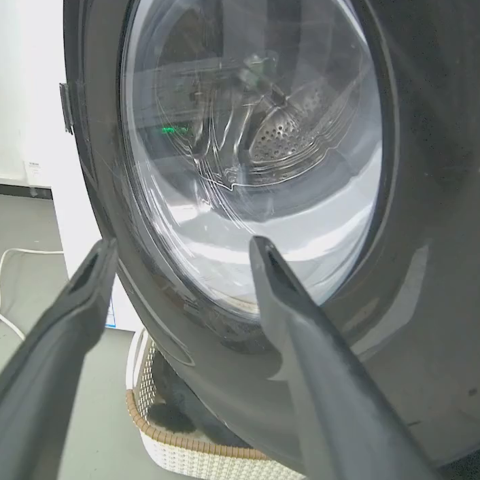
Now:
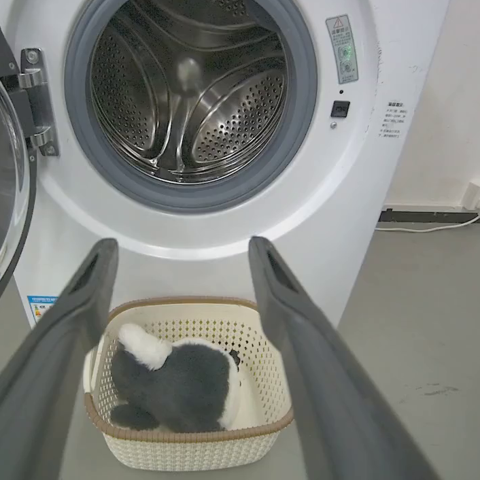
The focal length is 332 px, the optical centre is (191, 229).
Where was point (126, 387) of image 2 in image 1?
[165, 387]
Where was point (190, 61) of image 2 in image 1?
[256, 57]
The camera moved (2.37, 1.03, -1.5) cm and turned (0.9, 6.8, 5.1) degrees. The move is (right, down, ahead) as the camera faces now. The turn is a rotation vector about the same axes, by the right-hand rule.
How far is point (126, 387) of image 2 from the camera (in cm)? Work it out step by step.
Match in image 1: (165, 387)
Lens distortion: small
With the camera's turn undone = (165, 387) rotated by (-0.9, -6.8, -5.1) degrees = (139, 399)
Shift in x = 139 - 126 = 13 px
Pixels from centre = 139 - 191 = -52 px
Depth = (focal length * move right - pixels from centre * move ahead) / shift = (332 * 2.37 - (-52) * (-1.5)) / 13 = (786.84 - 78) / 13 = 708.84 / 13 = 54.5 cm
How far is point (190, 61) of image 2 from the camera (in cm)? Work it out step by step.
Match in image 1: (256, 57)
Lens distortion: small
With the camera's turn undone = (256, 57) rotated by (-0.9, -6.8, -5.1) degrees = (201, 63)
Shift in x = 201 - 190 = 11 px
Pixels from centre = 201 - 191 = 10 px
Depth = (focal length * move right - pixels from centre * move ahead) / shift = (332 * 2.37 - 10 * (-1.5)) / 11 = (786.84 - (-15)) / 11 = 801.84 / 11 = 72.9 cm
